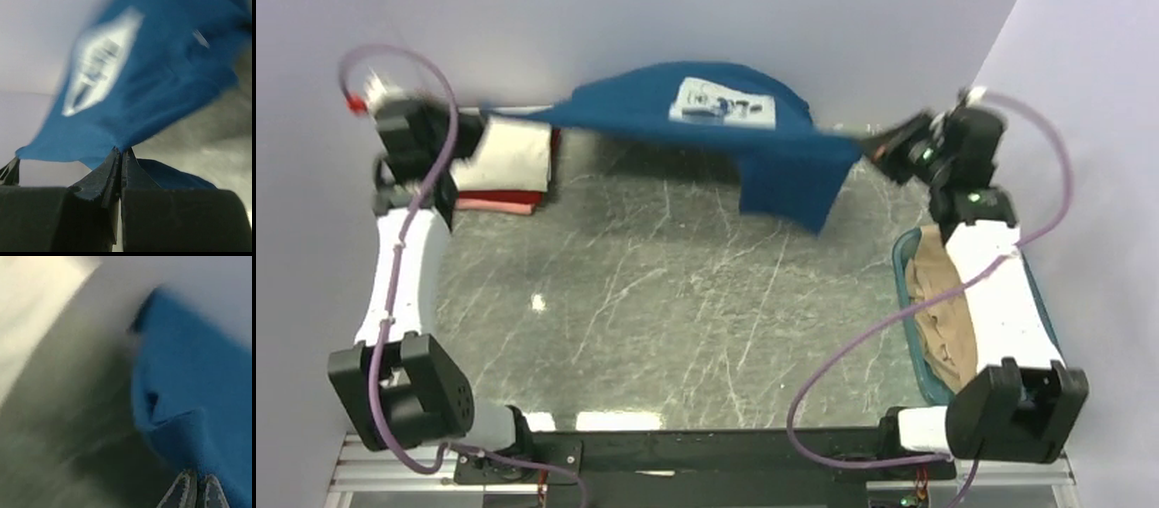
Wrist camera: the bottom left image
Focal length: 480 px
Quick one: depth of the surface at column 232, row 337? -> 49.9 centimeters
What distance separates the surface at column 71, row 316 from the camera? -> 53.8 centimeters
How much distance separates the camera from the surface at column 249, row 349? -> 50.2 centimeters
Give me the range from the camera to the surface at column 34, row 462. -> 46.6 centimeters
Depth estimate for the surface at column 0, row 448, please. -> 44.7 centimeters
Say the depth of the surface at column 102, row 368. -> 55.0 centimeters
